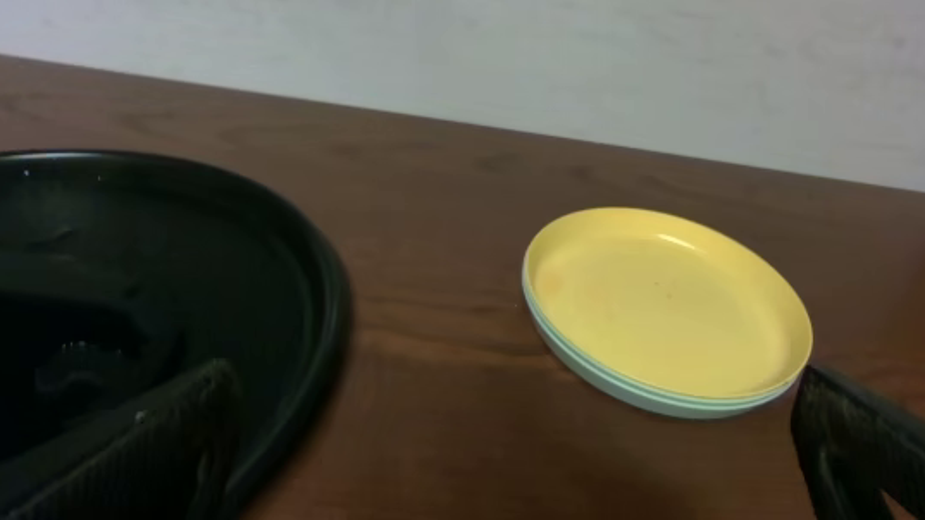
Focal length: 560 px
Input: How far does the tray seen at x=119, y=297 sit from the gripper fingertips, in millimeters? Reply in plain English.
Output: The distance separating the tray seen at x=119, y=297 from the fingertips is 305 mm.
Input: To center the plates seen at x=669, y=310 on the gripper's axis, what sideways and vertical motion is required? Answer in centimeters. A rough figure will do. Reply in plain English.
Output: The sideways and vertical offset from the gripper's axis to the plates seen at x=669, y=310 is 11 cm to the right and 15 cm down.
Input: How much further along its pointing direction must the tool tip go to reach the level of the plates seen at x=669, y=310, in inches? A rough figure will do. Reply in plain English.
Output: The plates seen at x=669, y=310 lies ahead of the gripper tips, along the gripper axis, by 10 in.
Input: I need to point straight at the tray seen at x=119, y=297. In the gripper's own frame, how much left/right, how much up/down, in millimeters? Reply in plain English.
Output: The in-plane displacement from the gripper axis to the tray seen at x=119, y=297 amounts to 219 mm to the left and 102 mm down.
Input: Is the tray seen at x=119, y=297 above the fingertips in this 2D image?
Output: Yes.
